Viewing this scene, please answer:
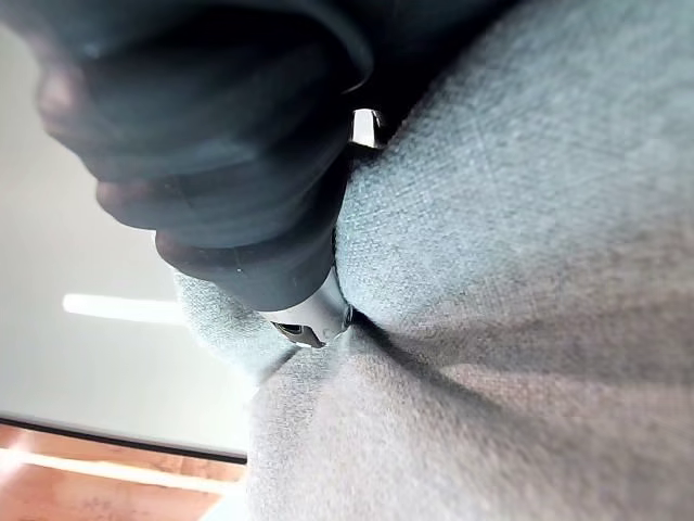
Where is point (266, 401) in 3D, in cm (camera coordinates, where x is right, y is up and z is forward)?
(-2.5, -4.4, 11.2)

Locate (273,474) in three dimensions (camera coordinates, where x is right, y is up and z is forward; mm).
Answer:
(-20, -62, 101)

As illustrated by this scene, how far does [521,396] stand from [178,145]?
7.1 centimetres

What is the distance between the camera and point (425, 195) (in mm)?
63

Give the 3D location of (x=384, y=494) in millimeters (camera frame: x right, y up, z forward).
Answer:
(11, -51, 76)

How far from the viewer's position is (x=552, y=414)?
54 millimetres

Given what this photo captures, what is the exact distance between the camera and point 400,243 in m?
0.07

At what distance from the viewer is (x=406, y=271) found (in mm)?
69

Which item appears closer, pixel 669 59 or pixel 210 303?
pixel 669 59

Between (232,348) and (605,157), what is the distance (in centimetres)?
10.2

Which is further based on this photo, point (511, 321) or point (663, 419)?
point (511, 321)

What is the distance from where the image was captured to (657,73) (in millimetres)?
43

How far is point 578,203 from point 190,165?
63 mm

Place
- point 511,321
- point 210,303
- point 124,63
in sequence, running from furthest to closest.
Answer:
point 210,303
point 511,321
point 124,63

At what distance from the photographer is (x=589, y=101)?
48 mm

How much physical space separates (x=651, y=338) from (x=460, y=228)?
0.03 meters

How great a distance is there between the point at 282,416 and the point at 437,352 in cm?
6.0

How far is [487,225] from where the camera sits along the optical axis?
0.06 meters

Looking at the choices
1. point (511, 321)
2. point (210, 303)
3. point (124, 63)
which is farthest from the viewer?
point (210, 303)

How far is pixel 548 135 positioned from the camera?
0.05 metres

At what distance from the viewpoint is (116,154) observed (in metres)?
0.05

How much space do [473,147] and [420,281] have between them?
2.7 centimetres
